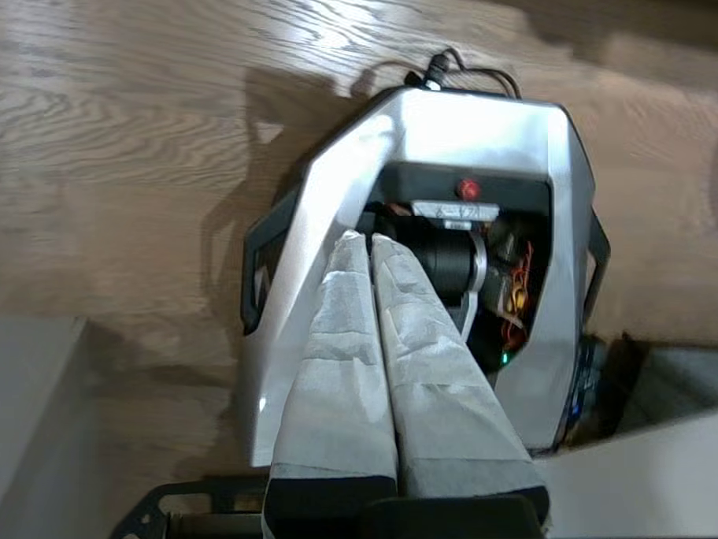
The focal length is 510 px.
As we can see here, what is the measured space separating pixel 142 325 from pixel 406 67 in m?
0.669

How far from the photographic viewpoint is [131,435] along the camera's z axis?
3.356 ft

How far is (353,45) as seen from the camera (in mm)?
866

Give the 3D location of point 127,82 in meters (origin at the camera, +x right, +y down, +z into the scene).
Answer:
(-0.367, -0.296, 0.790)

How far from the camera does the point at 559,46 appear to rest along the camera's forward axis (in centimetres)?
96.1

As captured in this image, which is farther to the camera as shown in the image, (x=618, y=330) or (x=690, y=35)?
(x=618, y=330)

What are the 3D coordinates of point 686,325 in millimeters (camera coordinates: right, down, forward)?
(806, 140, 1321)

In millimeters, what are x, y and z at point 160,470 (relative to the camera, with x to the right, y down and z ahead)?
(-430, 437, 1073)

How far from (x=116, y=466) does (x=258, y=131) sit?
2.477 feet

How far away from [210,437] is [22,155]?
65.7 cm

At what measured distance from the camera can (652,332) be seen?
4.261 feet

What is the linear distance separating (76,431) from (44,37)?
64.4cm

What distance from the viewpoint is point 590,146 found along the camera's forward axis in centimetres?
105.3

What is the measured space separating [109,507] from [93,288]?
52.7 cm

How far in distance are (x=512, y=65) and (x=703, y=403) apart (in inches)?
29.02

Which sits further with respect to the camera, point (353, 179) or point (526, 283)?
point (526, 283)

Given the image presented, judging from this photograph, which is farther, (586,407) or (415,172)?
(586,407)

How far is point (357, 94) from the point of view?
89.7cm

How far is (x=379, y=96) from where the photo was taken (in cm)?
67.2

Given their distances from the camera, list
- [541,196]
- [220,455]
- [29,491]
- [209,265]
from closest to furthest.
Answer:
[29,491], [541,196], [209,265], [220,455]

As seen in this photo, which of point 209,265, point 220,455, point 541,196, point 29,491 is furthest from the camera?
point 220,455

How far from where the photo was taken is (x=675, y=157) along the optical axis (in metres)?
1.121

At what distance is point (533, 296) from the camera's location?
84.3 centimetres
